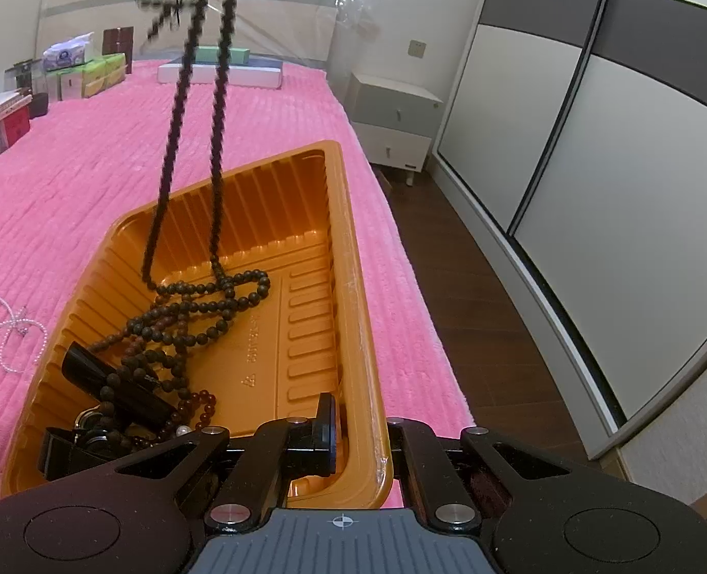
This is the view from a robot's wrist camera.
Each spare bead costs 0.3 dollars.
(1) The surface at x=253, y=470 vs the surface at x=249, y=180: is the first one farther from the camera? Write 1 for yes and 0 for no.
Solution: 0
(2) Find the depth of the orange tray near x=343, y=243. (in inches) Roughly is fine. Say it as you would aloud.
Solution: six inches
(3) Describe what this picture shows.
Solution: A gripper holds strands of dark beads over an orange plastic basket on a pink-covered surface, with white sliding doors to the right.
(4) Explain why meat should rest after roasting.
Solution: Resting lets the meat hold on to more of its juices when it is cut.
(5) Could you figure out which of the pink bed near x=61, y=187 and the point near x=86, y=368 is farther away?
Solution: the pink bed
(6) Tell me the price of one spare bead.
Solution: One spare bead costs 0.3 dollars.
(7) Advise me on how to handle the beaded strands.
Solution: Lift gently to avoid snagging or snapping them
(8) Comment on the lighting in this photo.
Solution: Bright and fairly even
